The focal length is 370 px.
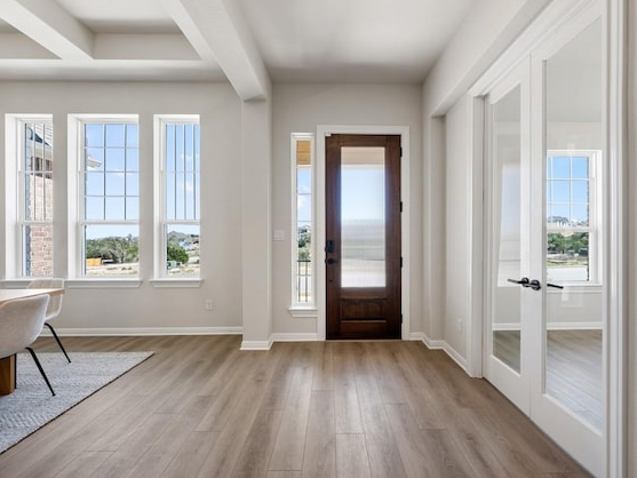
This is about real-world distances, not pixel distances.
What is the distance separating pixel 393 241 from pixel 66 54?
154 inches

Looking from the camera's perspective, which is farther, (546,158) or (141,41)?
(141,41)

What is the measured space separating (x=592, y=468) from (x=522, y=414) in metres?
0.65

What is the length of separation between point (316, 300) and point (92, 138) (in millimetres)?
3429

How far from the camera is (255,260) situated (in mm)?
4014

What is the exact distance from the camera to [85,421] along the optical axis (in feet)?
8.11

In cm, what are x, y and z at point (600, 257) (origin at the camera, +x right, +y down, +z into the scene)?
(134, 9, 171)

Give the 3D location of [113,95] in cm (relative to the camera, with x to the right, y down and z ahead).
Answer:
(-245, -172, 461)

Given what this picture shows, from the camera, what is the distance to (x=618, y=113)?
58.1 inches

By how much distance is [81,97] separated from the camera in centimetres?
463

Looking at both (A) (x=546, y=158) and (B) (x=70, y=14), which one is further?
(B) (x=70, y=14)

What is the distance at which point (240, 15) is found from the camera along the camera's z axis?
9.62 ft

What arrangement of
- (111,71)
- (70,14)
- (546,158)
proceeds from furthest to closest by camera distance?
(111,71) > (70,14) > (546,158)

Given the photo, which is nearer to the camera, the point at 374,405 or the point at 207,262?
the point at 374,405

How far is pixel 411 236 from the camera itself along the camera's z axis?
4.26 metres

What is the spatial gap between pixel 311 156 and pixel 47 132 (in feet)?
11.0

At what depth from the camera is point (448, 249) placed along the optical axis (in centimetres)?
381

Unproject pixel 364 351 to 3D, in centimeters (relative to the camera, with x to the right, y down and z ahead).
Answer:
(48, 116, 383)

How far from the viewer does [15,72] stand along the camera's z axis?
4.41 metres

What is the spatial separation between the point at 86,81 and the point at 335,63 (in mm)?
3037

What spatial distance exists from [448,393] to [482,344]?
22.9 inches

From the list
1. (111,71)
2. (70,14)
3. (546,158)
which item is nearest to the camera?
(546,158)

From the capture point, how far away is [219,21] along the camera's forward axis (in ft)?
8.51
